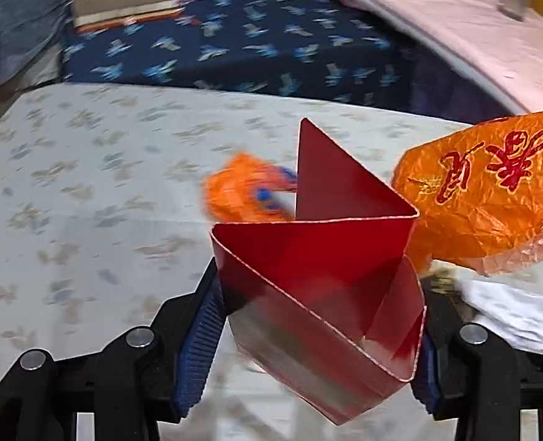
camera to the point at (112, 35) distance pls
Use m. In camera coordinates, the point at (112, 35) has a depth of 0.596 meters.
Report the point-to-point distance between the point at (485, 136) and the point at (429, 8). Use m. The vector from the point at (485, 136) to the point at (429, 8) has a length of 0.753 meters.
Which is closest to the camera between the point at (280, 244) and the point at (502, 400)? Depth-wise, of the point at (280, 244) and the point at (502, 400), the nearer is the point at (502, 400).
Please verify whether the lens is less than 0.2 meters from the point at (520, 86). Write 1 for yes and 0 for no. 0
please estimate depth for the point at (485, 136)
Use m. From where the picture was taken, the point at (485, 136) is about 0.168 meters away.
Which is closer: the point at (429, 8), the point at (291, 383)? When the point at (429, 8) and the point at (291, 383) are compared by distance to the camera, the closer is the point at (291, 383).
